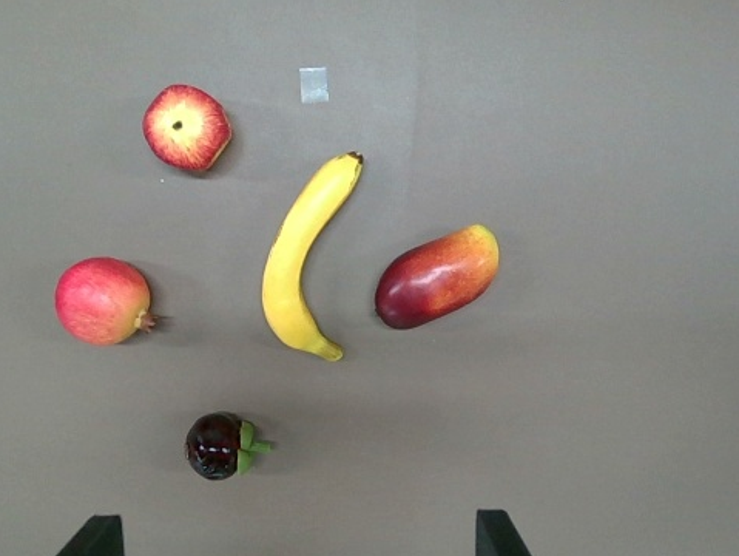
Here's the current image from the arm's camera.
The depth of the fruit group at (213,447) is 0.525m.
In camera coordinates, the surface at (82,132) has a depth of 0.533m.
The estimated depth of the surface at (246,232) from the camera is 0.552m.
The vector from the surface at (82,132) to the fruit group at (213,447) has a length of 0.308m.
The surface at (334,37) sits 0.532m from the camera.
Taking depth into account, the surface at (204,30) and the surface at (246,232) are 0.180m apart.
